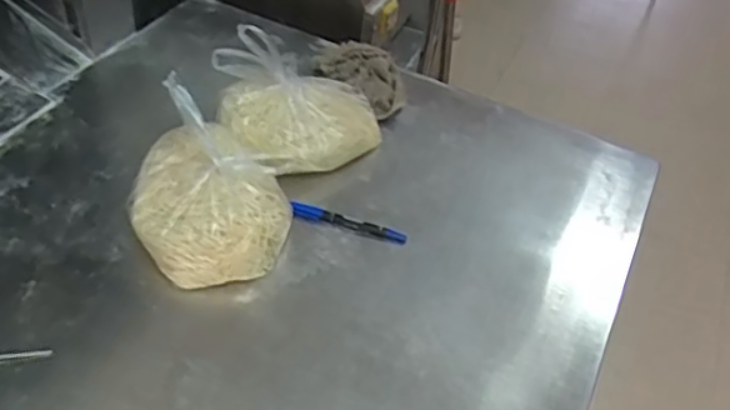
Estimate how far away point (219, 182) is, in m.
0.669
